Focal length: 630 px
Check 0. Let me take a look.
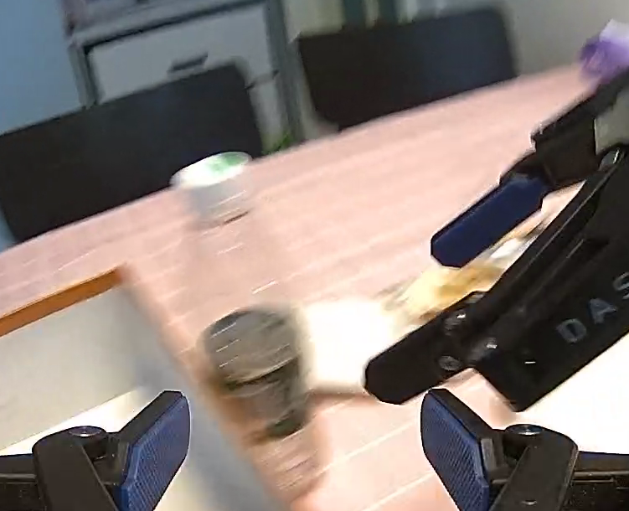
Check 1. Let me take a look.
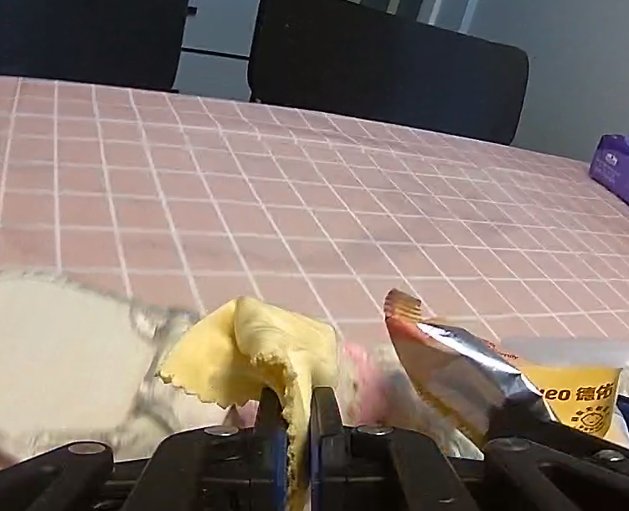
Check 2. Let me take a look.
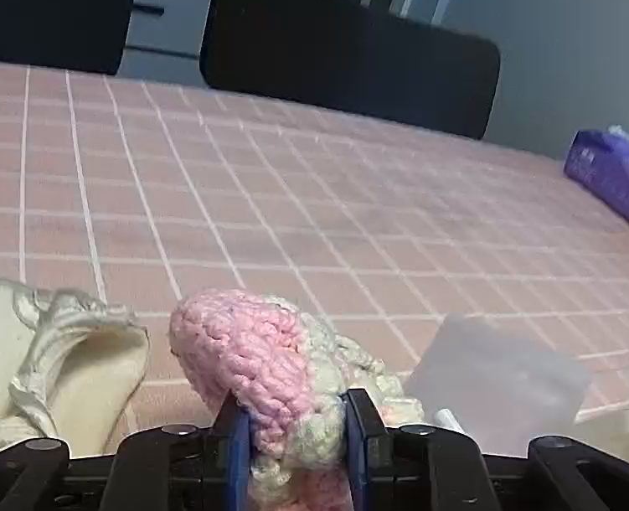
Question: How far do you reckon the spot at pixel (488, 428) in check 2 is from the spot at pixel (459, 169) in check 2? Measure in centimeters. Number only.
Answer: 40.4

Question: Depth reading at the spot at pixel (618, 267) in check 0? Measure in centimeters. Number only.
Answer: 12.0

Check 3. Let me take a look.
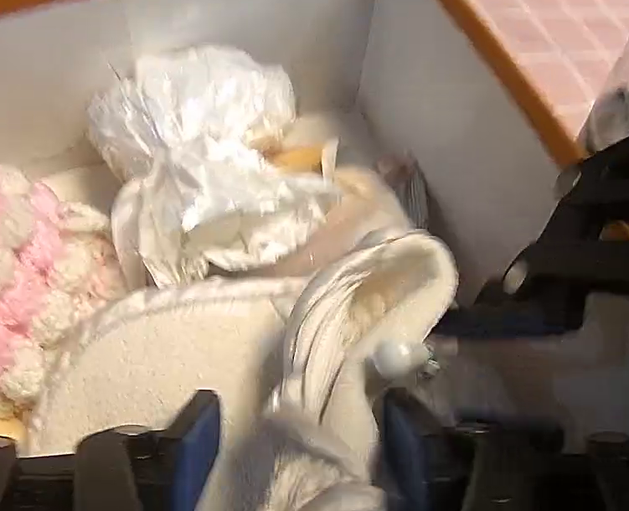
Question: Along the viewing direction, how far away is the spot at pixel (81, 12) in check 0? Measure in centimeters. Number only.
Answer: 211.7

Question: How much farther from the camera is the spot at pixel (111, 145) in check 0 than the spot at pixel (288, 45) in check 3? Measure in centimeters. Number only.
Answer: 55.2

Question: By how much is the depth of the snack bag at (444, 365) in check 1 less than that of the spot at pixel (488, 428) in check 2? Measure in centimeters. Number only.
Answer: 7.8

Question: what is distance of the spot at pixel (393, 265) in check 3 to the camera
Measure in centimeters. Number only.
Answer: 17.0

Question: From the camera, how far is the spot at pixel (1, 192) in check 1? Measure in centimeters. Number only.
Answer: 38.0

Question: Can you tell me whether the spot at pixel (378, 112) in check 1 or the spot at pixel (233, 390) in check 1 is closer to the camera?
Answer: spot at pixel (233, 390) in check 1

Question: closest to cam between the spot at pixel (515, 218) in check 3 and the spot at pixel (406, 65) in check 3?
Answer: spot at pixel (515, 218) in check 3

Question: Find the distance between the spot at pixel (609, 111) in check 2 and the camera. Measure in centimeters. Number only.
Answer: 82.2

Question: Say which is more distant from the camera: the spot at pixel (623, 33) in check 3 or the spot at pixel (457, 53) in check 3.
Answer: spot at pixel (623, 33) in check 3

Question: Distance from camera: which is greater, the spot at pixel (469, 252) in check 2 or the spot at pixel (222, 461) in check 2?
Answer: spot at pixel (469, 252) in check 2

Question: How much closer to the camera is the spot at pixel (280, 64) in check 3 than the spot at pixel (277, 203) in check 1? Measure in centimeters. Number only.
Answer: 20.6

